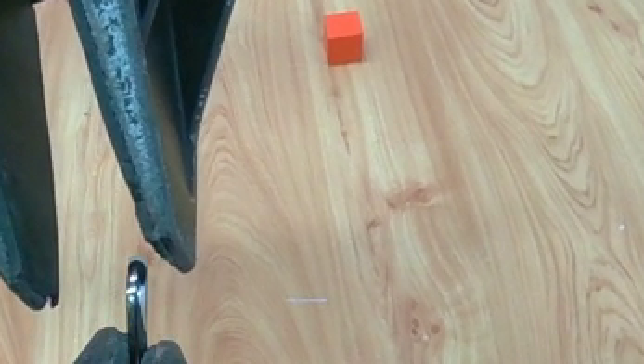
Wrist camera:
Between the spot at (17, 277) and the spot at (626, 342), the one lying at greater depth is the spot at (626, 342).
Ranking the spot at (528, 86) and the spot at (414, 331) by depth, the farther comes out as the spot at (528, 86).
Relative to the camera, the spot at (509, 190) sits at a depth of 20.3 in.
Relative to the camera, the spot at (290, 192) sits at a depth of 20.4 in.
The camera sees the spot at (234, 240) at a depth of 19.5 in.
